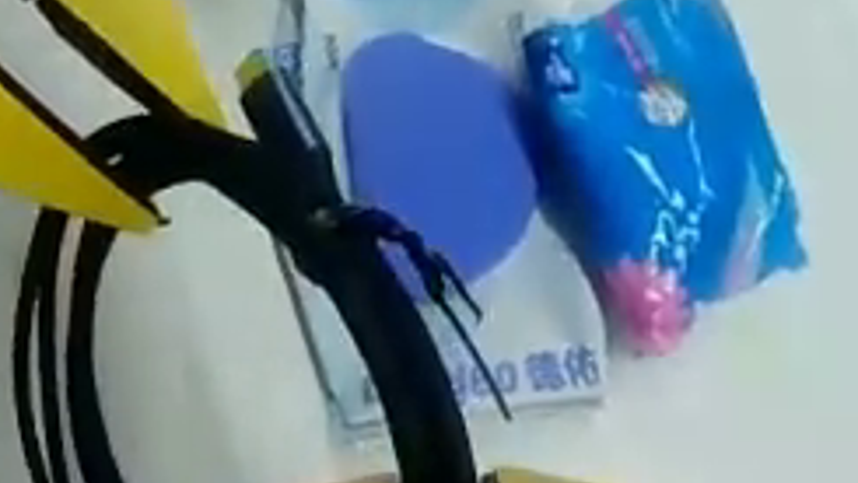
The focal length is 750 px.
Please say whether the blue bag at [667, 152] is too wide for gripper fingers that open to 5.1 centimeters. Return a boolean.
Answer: true
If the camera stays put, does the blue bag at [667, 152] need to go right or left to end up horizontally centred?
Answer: left
